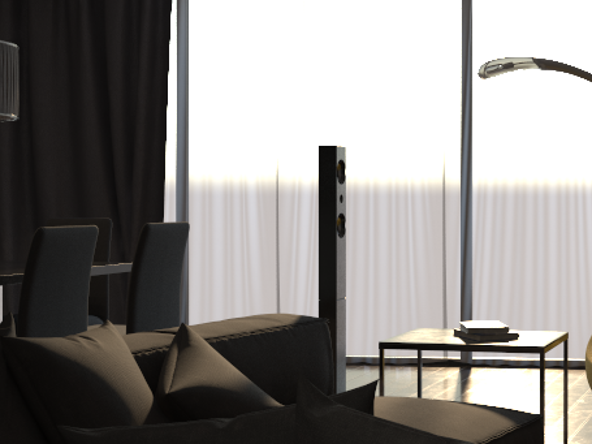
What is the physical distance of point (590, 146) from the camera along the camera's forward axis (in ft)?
22.9

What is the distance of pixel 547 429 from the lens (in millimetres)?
5215

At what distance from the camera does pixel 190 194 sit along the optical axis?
7.79 m

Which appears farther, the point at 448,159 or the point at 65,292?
the point at 448,159

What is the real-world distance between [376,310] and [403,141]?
110cm

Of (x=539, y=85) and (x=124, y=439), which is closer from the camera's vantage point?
(x=124, y=439)

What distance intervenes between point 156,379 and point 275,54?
4.60 m

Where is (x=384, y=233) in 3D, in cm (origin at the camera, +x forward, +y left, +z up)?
(741, -56, -8)

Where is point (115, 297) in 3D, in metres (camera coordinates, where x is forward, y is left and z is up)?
(7.85, 1.13, -0.49)

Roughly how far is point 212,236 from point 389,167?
1.24m

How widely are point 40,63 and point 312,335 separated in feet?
14.7

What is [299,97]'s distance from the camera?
299 inches

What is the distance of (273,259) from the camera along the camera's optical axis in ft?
25.1

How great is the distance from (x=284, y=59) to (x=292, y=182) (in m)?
0.80

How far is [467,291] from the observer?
7.23 m

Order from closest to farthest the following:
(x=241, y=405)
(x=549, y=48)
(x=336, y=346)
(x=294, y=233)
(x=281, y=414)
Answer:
(x=281, y=414), (x=241, y=405), (x=336, y=346), (x=549, y=48), (x=294, y=233)

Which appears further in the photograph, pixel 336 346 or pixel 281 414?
pixel 336 346

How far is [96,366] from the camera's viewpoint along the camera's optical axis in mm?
2853

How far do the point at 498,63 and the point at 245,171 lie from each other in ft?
8.30

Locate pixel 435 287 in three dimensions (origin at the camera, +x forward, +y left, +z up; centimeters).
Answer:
(731, -88, -42)

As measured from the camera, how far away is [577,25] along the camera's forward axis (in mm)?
6972

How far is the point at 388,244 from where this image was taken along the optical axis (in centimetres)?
742

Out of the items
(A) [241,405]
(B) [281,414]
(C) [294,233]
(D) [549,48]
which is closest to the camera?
(B) [281,414]
